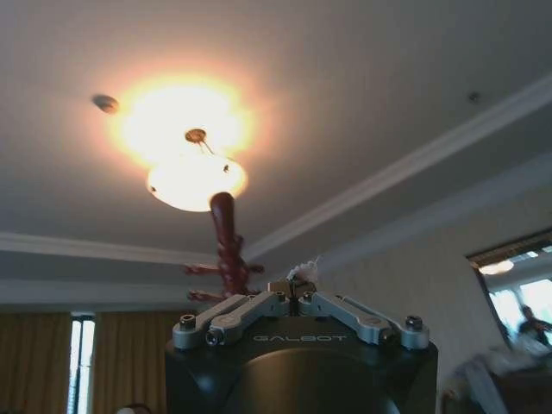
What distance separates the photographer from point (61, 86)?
1.666 meters

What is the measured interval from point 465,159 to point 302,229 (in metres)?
1.658

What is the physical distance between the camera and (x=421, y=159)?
278.4cm

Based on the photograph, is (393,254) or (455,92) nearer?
(455,92)

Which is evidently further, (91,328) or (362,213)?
(91,328)

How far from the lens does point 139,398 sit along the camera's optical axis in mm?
4324

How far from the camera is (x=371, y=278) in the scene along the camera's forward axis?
4.078 meters

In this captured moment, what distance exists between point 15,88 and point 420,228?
3.662 metres

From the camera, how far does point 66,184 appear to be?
239.9 centimetres

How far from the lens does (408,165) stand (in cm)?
285.6

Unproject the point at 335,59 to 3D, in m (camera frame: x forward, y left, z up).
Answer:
(1.780, -0.331, 0.797)

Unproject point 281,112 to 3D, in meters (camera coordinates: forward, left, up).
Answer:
(2.084, -0.056, 0.598)

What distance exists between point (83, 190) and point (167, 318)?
317.9 centimetres

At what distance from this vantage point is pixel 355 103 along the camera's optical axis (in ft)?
6.983

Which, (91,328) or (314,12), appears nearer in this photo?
(314,12)

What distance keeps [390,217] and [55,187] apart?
10.287 ft

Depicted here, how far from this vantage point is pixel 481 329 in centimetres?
311.4
